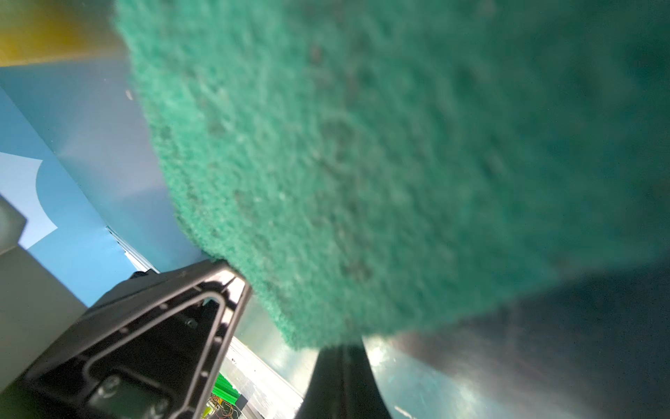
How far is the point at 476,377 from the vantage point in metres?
0.068

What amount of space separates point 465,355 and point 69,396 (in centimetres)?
13.2

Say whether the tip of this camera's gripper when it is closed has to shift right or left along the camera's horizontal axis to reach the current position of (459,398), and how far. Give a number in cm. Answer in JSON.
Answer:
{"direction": "right", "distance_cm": 4.2}

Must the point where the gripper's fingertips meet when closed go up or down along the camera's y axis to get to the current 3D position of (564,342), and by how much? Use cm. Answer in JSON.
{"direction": "up", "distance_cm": 2.1}

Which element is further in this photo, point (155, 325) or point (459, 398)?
point (155, 325)

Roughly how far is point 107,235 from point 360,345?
725 mm

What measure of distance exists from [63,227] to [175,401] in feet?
2.062

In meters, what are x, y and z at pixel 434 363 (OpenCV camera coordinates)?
(0.032, 0.053, 0.076)

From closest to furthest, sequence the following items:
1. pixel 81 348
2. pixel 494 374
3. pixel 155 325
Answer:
1. pixel 494 374
2. pixel 81 348
3. pixel 155 325

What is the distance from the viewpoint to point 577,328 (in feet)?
0.150

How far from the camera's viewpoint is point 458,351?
67mm

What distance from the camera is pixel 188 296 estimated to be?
10.9cm

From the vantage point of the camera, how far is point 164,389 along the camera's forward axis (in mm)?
101

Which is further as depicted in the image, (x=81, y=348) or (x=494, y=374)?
(x=81, y=348)

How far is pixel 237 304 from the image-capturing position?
12.4cm

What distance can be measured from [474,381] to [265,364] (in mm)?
246

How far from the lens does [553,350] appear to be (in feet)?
0.166

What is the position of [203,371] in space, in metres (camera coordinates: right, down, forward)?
(-0.066, 0.083, 0.115)

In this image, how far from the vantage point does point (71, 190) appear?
486 mm

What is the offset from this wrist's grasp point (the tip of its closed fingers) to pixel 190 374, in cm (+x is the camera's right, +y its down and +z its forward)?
(-6.7, 2.9, 1.4)

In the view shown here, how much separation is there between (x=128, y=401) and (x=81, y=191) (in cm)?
61.9

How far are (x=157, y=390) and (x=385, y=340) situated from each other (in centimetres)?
9.9

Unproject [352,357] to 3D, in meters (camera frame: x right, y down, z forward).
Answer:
(0.004, 0.046, 0.070)

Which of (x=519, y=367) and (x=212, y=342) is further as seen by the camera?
(x=212, y=342)

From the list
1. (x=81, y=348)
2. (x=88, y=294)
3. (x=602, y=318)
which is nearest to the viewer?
(x=602, y=318)

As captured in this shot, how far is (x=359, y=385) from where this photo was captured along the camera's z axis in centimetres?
6.1

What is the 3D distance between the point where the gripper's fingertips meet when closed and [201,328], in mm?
72
